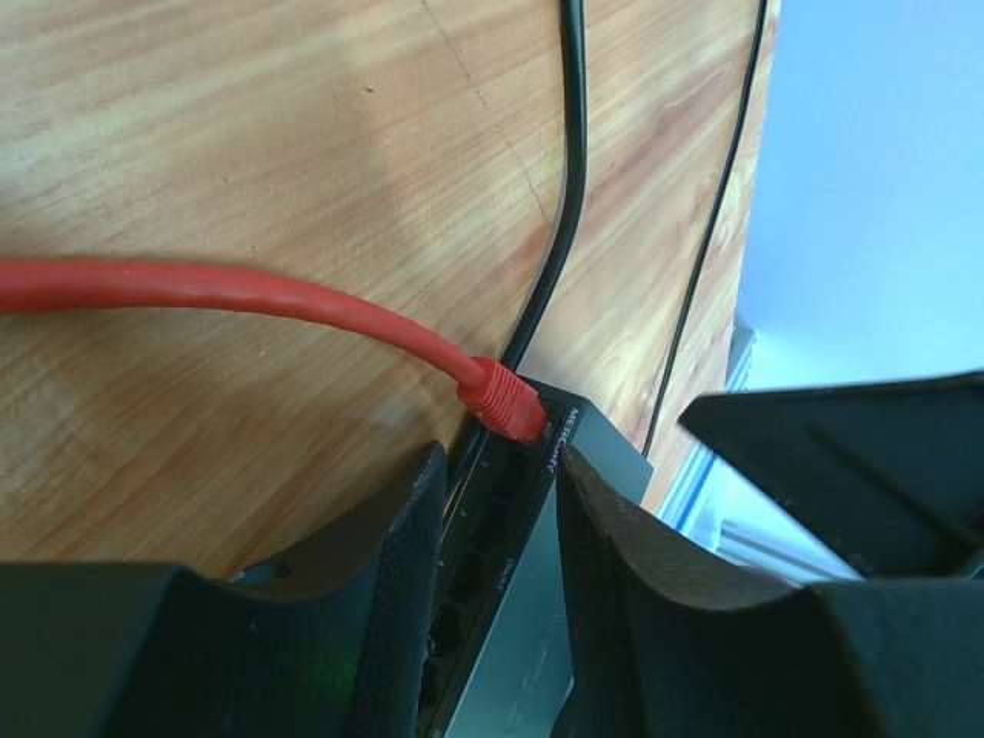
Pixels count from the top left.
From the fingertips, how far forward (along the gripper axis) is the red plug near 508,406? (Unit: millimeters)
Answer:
7
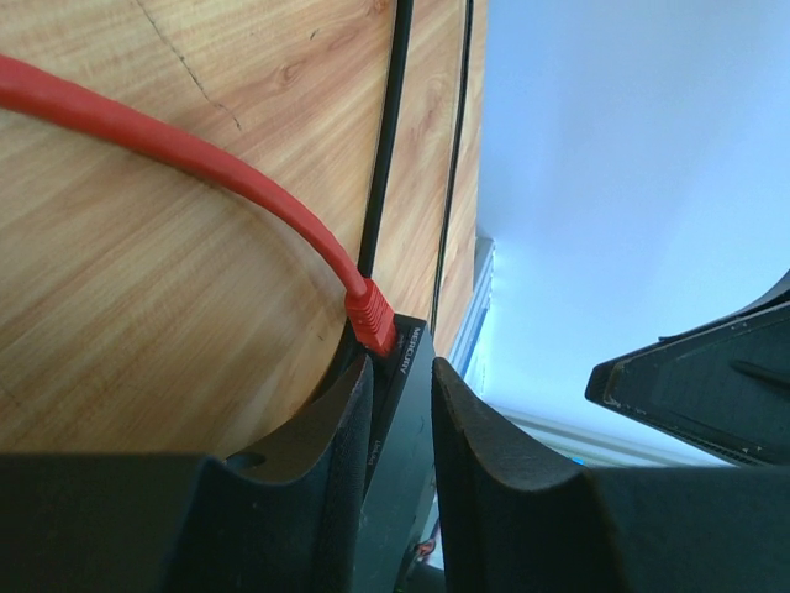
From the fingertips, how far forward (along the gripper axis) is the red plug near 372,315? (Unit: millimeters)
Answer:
11
